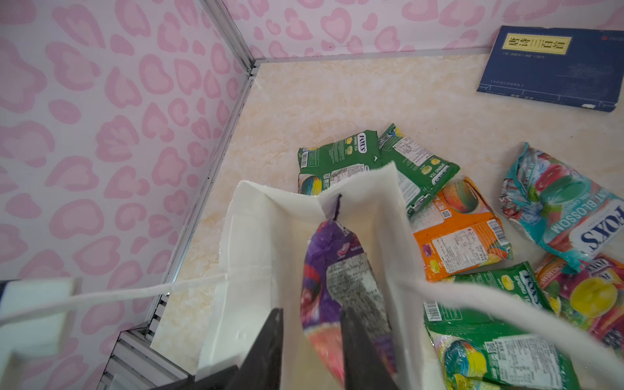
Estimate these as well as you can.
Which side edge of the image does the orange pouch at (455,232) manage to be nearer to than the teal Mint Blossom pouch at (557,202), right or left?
left

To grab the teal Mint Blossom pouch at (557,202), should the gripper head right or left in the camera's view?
right

